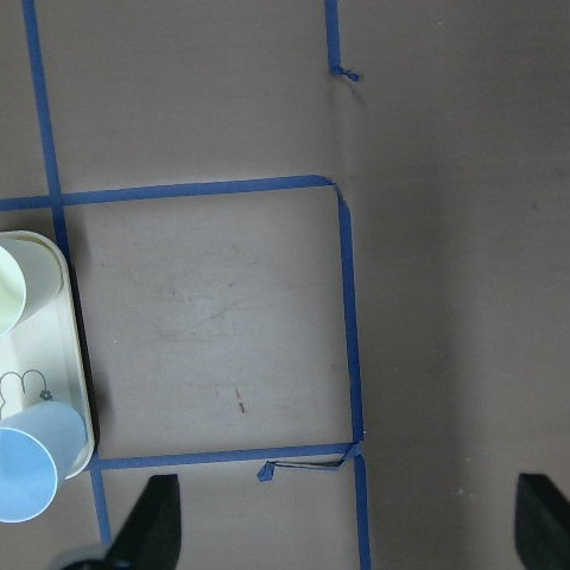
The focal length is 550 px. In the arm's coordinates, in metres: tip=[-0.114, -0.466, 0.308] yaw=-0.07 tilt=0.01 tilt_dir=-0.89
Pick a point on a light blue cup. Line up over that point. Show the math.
Light blue cup: at (13, 466)
Spot straight below the gripper: (325, 310)
Offset right in the picture ≈ -0.266 m
Offset up in the picture ≈ -0.121 m
Picture right, in the arm's axes = (cos(yaw), sin(yaw)) = (cos(-0.07), sin(-0.07)) = (0.998, -0.070)
Picture up, in the arm's axes = (-sin(yaw), cos(yaw)) = (0.070, 0.998)
Move = offset right · picture right + offset up · picture up = -0.266 · (0.998, -0.070) + (-0.121) · (0.070, 0.998) = (-0.274, -0.102) m
Goal = tip + move = (-0.114, -0.466) + (-0.274, -0.102) = (-0.388, -0.568) m
Distance to move = √((-0.274)² + (-0.102)²) = 0.292 m
Already lined up (within 0.02 m)? 0.292 ≥ 0.02, so no
